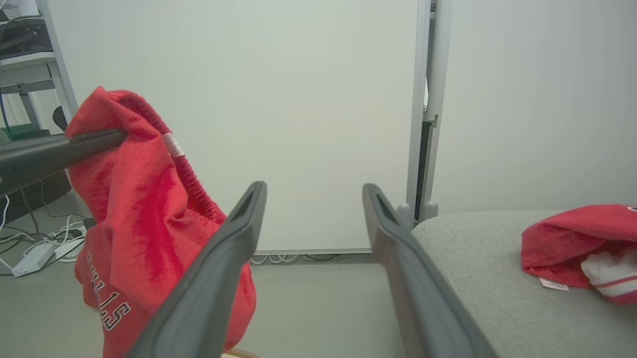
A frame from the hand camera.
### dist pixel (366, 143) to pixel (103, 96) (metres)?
Around 0.596 metres, point to point.

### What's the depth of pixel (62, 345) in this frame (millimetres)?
Depth: 602 millimetres.

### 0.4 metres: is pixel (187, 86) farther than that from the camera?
yes

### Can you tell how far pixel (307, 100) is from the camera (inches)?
About 25.4 inches from the camera.

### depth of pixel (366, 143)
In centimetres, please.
Close to 67.7 centimetres.

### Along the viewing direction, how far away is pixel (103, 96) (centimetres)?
Somewhere near 14.8 centimetres.

